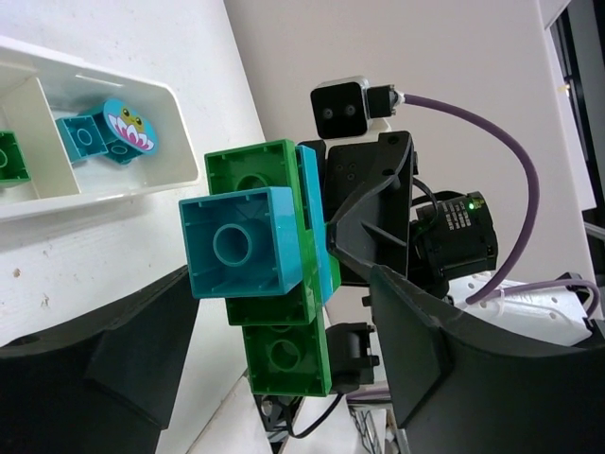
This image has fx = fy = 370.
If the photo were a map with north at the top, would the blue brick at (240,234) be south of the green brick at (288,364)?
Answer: no
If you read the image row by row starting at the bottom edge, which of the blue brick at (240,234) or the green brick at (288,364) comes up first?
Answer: the green brick
